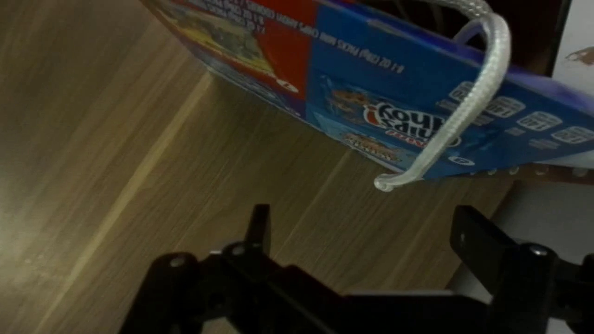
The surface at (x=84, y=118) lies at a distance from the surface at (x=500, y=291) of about 38.6 cm.
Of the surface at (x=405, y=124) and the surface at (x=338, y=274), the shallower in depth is the surface at (x=405, y=124).
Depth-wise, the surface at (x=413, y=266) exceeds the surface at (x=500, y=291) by 26.2 cm.
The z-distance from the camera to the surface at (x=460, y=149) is 17.8 cm.
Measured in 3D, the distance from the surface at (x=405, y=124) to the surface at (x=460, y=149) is 3.2 cm.
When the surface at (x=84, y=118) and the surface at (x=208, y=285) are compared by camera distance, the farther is the surface at (x=84, y=118).
